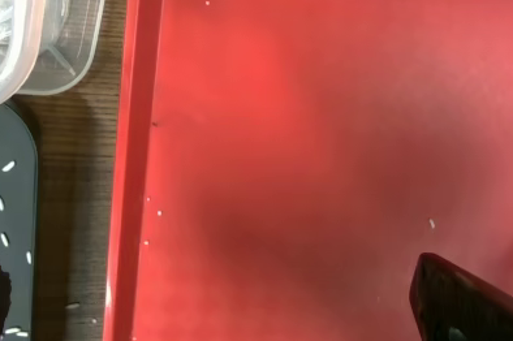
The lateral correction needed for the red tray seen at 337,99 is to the right.
